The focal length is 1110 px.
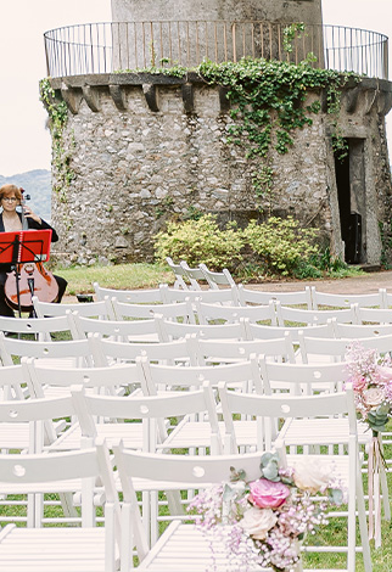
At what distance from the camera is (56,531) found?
3.87m

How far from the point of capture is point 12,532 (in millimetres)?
3834

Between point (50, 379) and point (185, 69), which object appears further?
point (185, 69)

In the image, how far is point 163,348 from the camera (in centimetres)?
561

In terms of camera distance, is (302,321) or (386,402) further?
(302,321)

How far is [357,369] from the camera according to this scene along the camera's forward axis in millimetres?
4489

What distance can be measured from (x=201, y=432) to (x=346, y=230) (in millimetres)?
18598

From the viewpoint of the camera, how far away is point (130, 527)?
11.0 feet

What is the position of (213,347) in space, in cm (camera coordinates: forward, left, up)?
(579, -9, -32)

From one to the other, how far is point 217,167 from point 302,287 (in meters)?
3.97

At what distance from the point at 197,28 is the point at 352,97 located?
3.44m

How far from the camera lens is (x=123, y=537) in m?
3.37

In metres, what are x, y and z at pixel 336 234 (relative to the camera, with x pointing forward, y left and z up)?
(22.02, -2.80, 1.03)

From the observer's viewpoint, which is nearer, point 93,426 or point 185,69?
point 93,426

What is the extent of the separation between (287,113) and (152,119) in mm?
2623

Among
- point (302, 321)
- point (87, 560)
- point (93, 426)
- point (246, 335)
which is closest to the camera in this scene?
point (87, 560)

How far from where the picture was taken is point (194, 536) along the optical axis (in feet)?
12.6

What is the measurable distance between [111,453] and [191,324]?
4.12 m

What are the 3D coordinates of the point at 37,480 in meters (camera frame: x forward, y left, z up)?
(3.45, 0.48, -0.59)

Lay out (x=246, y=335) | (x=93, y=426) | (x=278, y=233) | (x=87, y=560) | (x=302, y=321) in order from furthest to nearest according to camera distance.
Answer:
(x=278, y=233) > (x=302, y=321) > (x=246, y=335) > (x=93, y=426) > (x=87, y=560)

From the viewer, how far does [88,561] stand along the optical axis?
350 cm

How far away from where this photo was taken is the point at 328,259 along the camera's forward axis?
69.4 ft

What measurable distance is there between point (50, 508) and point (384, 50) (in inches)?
750
